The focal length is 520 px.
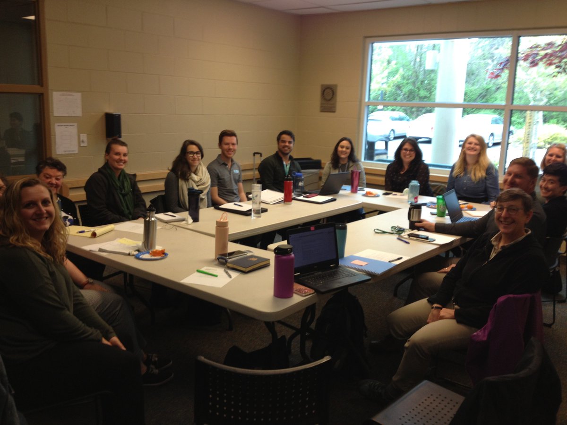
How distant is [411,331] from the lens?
2721 mm

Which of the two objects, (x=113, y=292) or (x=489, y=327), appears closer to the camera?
(x=489, y=327)

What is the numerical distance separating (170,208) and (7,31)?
190 centimetres

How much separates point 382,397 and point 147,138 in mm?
3653

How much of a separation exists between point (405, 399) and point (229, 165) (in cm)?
329

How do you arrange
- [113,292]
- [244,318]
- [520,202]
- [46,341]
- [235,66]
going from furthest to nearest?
[235,66] > [244,318] > [113,292] > [520,202] > [46,341]

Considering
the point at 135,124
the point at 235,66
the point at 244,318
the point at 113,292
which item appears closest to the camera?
the point at 113,292

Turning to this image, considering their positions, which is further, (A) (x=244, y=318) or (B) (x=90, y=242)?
(A) (x=244, y=318)

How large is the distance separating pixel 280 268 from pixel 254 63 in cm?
462

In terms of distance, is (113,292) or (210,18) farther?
(210,18)

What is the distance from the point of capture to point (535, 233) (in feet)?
9.44

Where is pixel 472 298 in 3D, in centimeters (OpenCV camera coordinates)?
(88, 40, 243)

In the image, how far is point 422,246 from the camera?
10.2ft

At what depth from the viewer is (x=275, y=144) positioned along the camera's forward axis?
6.82 metres

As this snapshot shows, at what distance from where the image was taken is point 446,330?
2395mm

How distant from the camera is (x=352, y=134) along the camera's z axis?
668 centimetres

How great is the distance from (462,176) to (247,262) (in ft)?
9.78

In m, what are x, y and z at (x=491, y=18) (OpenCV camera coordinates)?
(2.22, -2.07, 5.57)

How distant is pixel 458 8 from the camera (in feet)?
18.8

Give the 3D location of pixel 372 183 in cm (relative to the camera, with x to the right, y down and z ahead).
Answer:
(113, -37, 662)

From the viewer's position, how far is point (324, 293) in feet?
7.43

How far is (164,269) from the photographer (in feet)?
8.24

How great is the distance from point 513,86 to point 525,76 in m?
0.15
